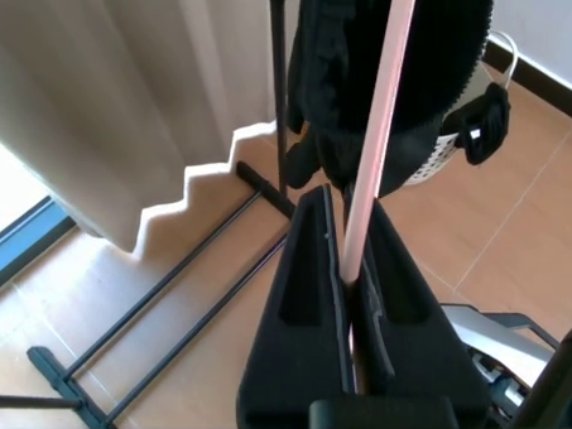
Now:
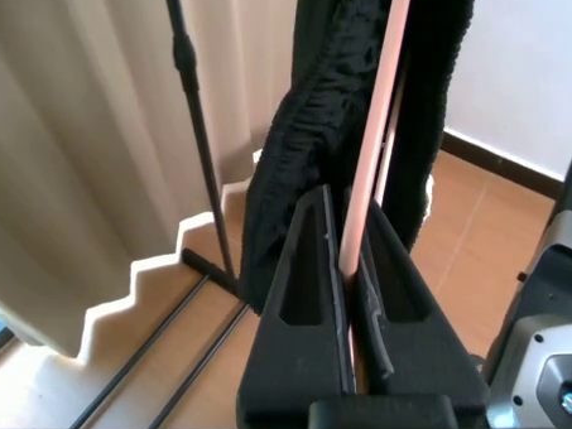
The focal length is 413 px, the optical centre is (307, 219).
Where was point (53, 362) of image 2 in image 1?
[111, 253]
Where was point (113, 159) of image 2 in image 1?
[179, 62]
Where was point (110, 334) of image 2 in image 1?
[163, 235]
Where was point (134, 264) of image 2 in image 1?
[188, 169]
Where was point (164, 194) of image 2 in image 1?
[226, 103]
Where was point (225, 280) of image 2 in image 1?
[277, 199]
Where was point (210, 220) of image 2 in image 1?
[265, 130]
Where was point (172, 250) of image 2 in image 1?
[226, 159]
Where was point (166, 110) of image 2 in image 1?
[237, 11]
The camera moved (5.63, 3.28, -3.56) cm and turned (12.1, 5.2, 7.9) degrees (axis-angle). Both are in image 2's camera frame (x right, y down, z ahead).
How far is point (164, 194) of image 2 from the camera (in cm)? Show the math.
In image 1: (226, 103)
Lens distortion: small
Without the rotation = (226, 103) rotated by (-12.1, -5.2, -7.9) degrees = (180, 206)
Shift in x = 180 - 164 = 16 px
Pixels from centre = 180 - 307 = -127 px
Depth = (focal length · move right - pixels from centre · move ahead) / shift = (413 · 5.63 - (-127) · (-3.56)) / 16 = (2325.19 - 452.12) / 16 = 1873.07 / 16 = 117.1 cm
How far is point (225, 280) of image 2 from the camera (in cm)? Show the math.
In image 1: (277, 199)
Lens distortion: small
Without the rotation = (277, 199) rotated by (-12.1, -5.2, -7.9) degrees = (242, 294)
Shift in x = 242 - 225 = 17 px
Pixels from centre = 242 - 307 = -65 px
Depth = (focal length · move right - pixels from centre · move ahead) / shift = (413 · 5.63 - (-65) · (-3.56)) / 17 = (2325.19 - 231.4) / 17 = 2093.79 / 17 = 123.2 cm
